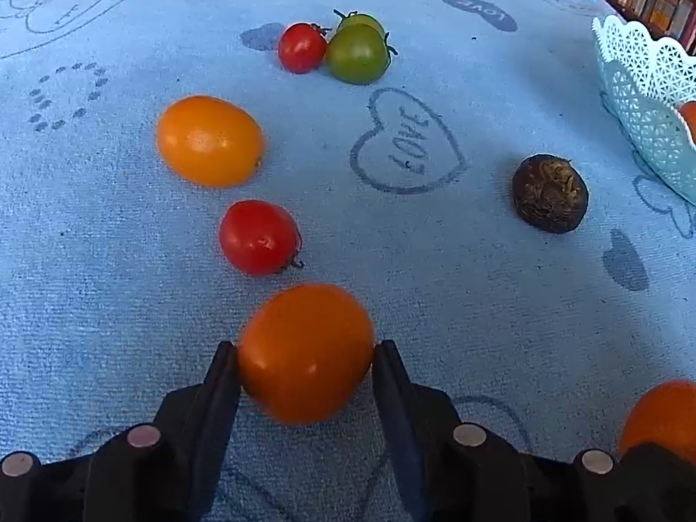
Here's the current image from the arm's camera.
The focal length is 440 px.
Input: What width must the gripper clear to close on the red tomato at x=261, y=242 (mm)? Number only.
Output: 27
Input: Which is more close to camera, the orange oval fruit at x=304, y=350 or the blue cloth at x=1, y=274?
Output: orange oval fruit
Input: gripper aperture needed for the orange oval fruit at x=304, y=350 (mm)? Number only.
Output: 38
